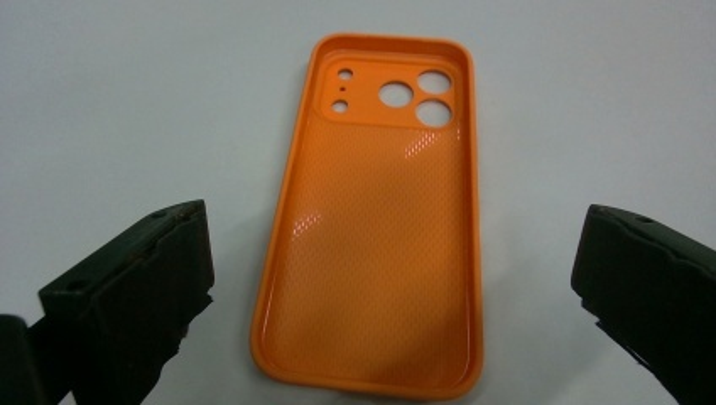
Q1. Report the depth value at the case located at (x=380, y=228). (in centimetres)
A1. It's about 14.4 cm away.

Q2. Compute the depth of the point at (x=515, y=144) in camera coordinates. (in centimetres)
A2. 16.3 cm from the camera.

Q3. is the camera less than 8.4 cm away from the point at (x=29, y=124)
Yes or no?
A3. no

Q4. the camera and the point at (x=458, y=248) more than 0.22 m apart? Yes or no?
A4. no

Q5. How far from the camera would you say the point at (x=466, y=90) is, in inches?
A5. 6.7 in from the camera.

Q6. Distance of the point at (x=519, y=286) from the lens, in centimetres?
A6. 13.4 cm or so.

